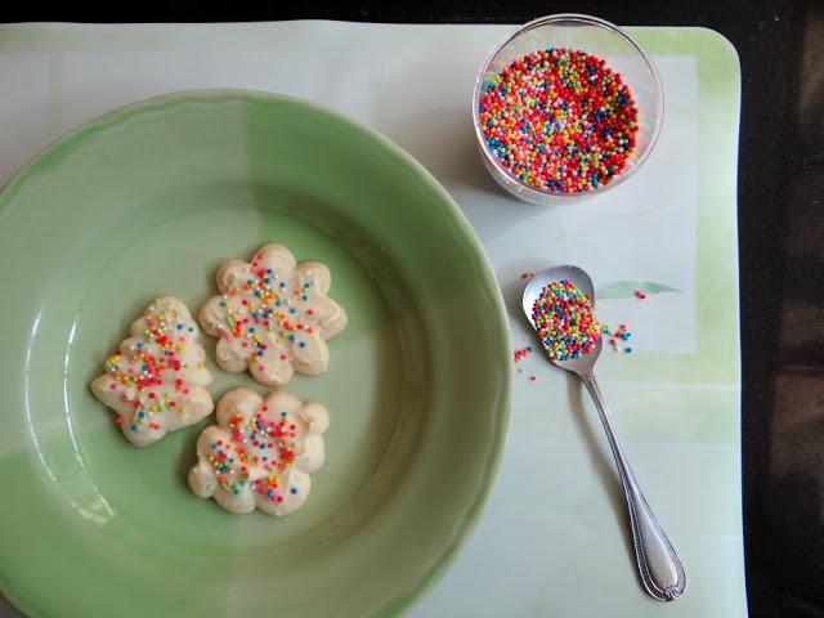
length estimate for the metal spoon (inches):
5.0
the clear glass bowl at pixel (594, 45)_width (inches):
2.6
true width of the white frosted cookie at pixel (157, 375) (inches):
1.5
